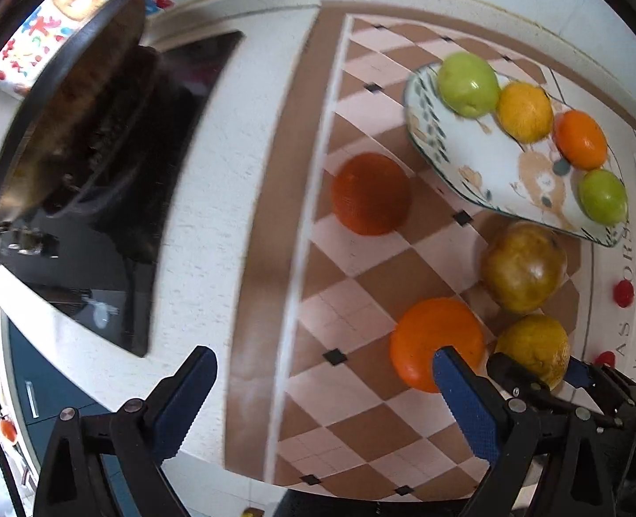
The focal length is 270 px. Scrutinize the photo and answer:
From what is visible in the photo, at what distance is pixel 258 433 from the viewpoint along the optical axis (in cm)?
18.9

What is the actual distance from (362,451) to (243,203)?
0.748 feet

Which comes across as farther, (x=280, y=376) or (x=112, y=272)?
(x=112, y=272)

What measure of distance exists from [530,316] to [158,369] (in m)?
0.316

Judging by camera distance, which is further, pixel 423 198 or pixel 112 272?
pixel 112 272

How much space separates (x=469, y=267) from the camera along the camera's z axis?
18.6cm

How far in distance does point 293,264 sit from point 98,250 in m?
0.235

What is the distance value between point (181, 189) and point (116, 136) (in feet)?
0.302

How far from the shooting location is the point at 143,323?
21.3 centimetres

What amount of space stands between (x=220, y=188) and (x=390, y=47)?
237 mm

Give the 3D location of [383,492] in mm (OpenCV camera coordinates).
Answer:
(57, 206, 167)

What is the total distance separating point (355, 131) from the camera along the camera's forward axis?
0.213m

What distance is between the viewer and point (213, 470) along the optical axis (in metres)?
0.920

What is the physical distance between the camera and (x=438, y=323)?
0.469ft

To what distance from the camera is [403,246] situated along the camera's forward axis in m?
0.195

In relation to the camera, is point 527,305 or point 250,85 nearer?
point 527,305

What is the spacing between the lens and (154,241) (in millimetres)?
223

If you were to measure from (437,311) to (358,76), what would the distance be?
22.7 centimetres

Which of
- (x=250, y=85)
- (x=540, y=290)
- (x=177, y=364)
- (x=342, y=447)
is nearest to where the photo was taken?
(x=540, y=290)

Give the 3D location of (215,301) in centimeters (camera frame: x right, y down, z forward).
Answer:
(-8.4, 3.4, 21.0)

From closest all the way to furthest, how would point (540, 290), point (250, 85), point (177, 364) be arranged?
point (540, 290)
point (177, 364)
point (250, 85)

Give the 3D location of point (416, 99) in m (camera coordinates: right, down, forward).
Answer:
(0.080, -0.133, 0.186)

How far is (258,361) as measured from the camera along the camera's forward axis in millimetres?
198
